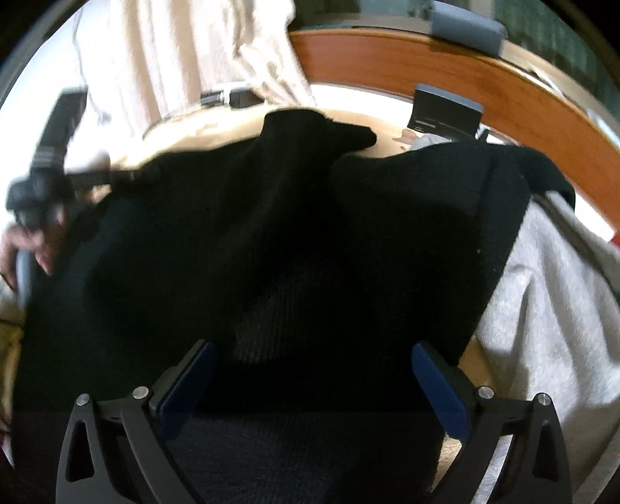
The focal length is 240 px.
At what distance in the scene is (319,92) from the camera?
0.35 meters

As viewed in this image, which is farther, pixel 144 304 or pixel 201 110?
pixel 201 110

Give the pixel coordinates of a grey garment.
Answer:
(543, 310)

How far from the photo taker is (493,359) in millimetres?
96

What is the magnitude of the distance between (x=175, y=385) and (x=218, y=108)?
565mm

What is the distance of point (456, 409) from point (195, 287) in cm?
14.4

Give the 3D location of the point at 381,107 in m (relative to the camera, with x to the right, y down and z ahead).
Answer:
(0.111, -0.271, 0.310)

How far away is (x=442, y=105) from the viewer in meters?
0.22

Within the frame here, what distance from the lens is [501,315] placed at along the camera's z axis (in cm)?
9.6

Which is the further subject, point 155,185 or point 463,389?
point 155,185

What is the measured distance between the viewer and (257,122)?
32.6 centimetres

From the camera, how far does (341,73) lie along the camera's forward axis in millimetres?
298

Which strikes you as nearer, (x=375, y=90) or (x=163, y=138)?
(x=375, y=90)

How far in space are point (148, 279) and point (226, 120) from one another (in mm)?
361

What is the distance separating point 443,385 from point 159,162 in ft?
0.96

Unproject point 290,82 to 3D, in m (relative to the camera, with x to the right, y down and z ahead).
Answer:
(-0.044, -0.352, 0.335)

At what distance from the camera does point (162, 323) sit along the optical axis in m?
0.12

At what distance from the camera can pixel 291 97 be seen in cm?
36.1
